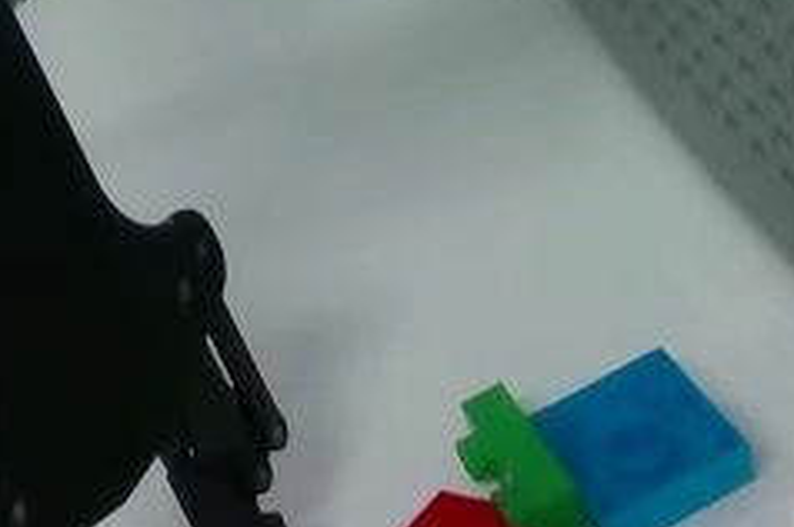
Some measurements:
Can you tell me if the blue block seen at (648,448) is too wide for a gripper that opens to 55 millimeters? Write 1 for yes and 0 for no.
=> 0
Should the blue block seen at (648,448) be slid right or left to be centred horizontally, assuming the camera doesn't move?
=> left
